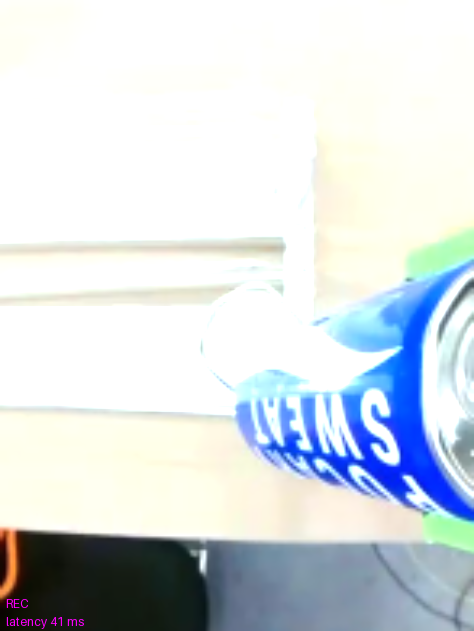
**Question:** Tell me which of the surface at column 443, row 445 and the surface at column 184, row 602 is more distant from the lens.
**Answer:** The surface at column 184, row 602

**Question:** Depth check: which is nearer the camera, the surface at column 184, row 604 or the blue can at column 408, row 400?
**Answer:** The blue can at column 408, row 400

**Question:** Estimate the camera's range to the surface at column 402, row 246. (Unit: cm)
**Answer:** ~44.5 cm

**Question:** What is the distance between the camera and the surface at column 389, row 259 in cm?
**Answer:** ~44.5 cm

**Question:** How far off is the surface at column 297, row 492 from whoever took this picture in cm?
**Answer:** ~43.2 cm

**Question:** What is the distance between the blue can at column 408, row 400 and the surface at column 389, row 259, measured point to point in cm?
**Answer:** ~35.0 cm

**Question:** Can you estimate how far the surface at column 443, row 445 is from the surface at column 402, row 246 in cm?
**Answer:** ~36.0 cm

